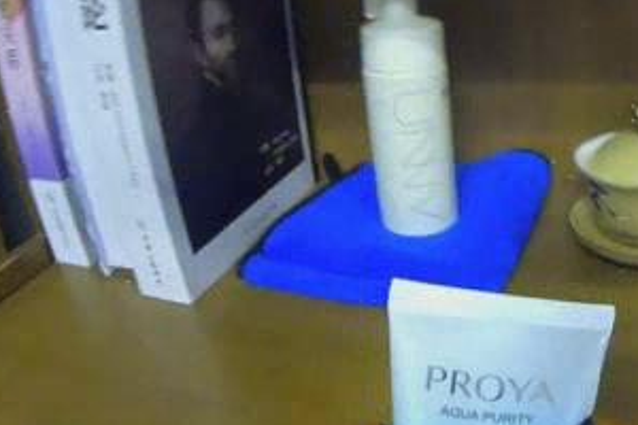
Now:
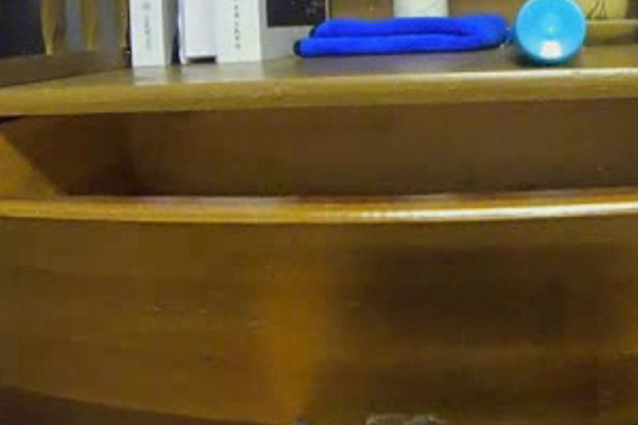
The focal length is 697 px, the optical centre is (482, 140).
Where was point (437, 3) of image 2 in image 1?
[436, 194]
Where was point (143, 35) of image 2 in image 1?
[59, 232]
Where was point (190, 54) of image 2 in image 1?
[114, 267]
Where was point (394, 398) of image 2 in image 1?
out of view
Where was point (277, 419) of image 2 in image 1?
out of view
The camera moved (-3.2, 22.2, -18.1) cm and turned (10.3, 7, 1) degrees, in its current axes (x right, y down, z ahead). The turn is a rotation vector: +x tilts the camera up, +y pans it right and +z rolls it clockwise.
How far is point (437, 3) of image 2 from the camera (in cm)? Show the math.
Same point in image 1: (436, 194)
Lens distortion: too large to triangulate
Depth by eye ≈ 53.7 cm
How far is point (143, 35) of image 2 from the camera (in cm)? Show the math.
Same point in image 1: (59, 232)
Lens distortion: too large to triangulate
Depth by eye ≈ 49.1 cm
